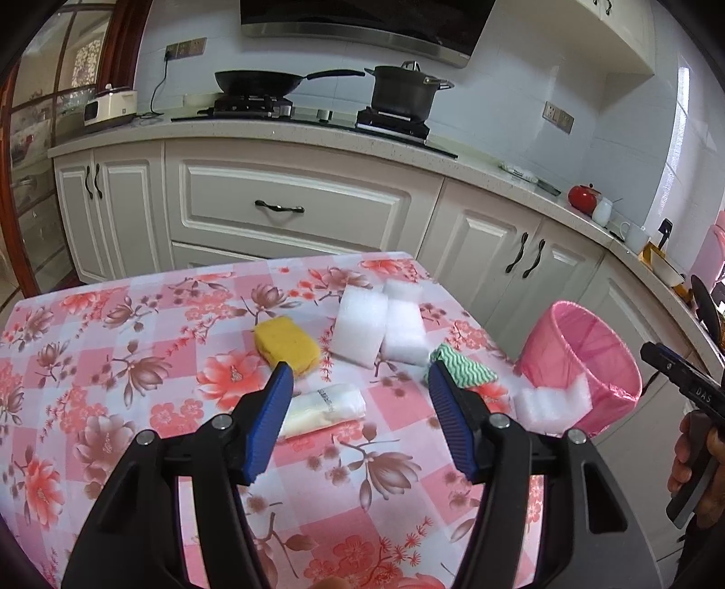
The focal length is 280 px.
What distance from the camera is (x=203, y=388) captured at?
0.777ft

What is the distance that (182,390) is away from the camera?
0.744ft

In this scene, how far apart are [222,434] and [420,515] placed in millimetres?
209

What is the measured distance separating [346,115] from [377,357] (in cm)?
98.1

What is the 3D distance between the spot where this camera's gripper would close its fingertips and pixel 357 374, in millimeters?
174

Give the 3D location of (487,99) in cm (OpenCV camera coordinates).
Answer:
(52.9, -83.1, 86.0)

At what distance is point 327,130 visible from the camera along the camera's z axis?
507mm

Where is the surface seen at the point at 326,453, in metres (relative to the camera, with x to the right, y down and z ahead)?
(-0.030, 0.138, 0.219)

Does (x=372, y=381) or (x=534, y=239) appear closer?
(x=372, y=381)

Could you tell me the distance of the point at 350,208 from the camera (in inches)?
25.19

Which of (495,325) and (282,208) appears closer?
(282,208)

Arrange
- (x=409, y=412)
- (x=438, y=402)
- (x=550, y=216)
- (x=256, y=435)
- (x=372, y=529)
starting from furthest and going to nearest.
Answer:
(x=550, y=216), (x=409, y=412), (x=372, y=529), (x=438, y=402), (x=256, y=435)

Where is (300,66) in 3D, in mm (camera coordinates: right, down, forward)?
(-246, -945, 828)

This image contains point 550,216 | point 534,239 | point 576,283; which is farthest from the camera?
point 576,283

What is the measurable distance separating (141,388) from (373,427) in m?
0.243

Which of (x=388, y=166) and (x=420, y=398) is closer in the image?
(x=420, y=398)

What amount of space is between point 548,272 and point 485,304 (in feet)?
0.748

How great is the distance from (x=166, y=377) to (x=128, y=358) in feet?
0.202

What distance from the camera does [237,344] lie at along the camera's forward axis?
0.959 feet

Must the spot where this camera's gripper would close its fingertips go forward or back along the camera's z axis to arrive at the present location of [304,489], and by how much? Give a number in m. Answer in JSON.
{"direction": "forward", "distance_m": 0.057}

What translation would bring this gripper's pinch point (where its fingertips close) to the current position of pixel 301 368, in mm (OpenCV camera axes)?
(-57, 34, 131)

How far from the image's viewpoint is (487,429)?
0.238 ft

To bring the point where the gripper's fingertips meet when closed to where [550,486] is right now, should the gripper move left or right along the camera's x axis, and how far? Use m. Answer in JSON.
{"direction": "right", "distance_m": 0.057}

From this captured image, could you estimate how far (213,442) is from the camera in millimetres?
64

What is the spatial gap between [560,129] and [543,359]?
1.203 m

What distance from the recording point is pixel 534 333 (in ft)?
1.353

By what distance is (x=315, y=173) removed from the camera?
0.593 meters
